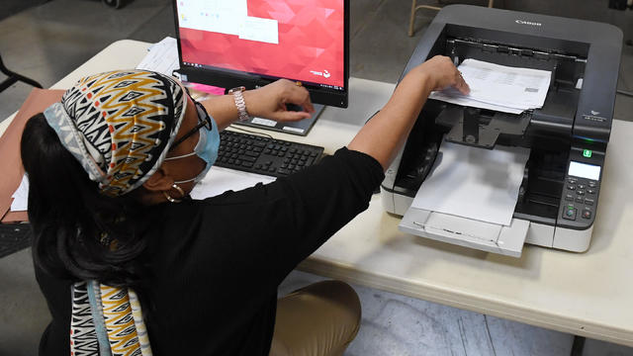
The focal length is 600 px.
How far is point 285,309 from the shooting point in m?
1.41

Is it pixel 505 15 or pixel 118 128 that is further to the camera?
pixel 505 15

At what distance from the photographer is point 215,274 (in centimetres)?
92

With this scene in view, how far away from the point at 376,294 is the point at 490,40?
99 centimetres

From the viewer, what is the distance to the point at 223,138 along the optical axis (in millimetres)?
1512

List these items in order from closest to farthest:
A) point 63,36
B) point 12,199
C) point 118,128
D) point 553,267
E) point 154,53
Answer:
point 118,128
point 553,267
point 12,199
point 154,53
point 63,36

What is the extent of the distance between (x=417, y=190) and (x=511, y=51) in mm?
425

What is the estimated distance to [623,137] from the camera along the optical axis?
149cm

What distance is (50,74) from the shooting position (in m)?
3.46

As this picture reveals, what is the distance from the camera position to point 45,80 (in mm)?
3393

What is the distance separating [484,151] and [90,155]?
33.0 inches

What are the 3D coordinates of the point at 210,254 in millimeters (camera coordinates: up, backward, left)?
(-117, -918, 162)

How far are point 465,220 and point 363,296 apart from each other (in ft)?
3.07

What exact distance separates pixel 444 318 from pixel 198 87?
1072mm

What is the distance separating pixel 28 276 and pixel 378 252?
1537mm

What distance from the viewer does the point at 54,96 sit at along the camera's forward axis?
164 centimetres

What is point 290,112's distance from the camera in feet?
4.59

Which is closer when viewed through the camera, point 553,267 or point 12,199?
point 553,267

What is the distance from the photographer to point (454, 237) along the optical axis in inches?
45.5

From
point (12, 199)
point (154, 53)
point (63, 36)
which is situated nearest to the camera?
point (12, 199)

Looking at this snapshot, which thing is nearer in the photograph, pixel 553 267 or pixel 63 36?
pixel 553 267

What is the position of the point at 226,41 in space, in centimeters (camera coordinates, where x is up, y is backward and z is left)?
(35, -155, 23)

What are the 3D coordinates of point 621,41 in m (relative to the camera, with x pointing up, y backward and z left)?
(0.31, -1.34, -0.68)
